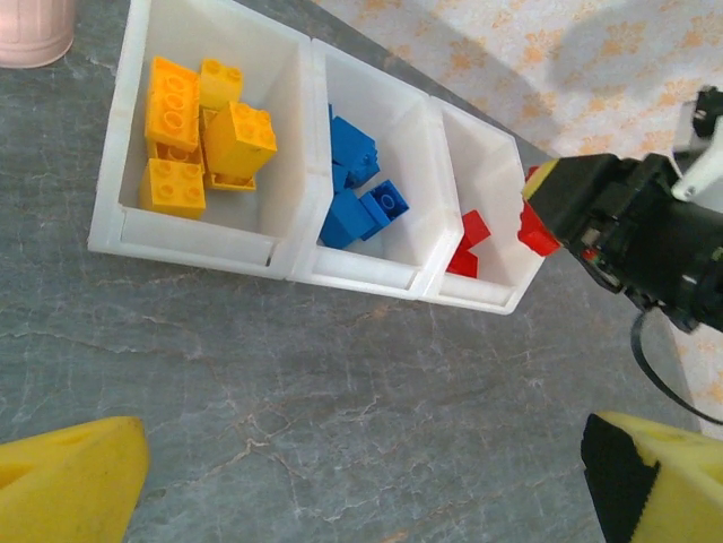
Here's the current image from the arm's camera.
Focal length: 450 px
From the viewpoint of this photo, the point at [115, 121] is 0.227 meters away.
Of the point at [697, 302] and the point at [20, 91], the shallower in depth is the point at [697, 302].
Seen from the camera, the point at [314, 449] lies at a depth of 0.305 meters.
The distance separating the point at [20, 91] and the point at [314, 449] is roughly 0.303 meters.
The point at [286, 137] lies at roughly 0.318 meters from the camera.
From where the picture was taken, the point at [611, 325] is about 0.600 meters away.
